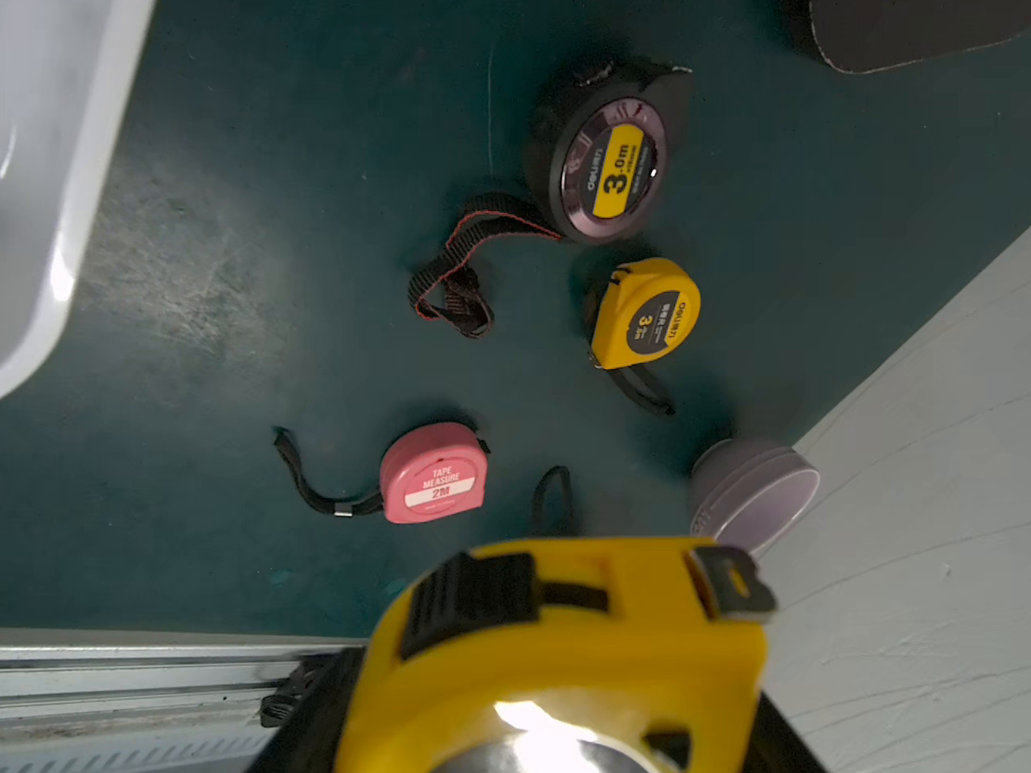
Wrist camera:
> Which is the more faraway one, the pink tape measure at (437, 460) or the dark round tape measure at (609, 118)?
the pink tape measure
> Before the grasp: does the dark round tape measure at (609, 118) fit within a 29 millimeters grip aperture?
no
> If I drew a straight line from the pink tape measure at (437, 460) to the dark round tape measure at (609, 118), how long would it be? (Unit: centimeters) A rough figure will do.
approximately 18 centimeters
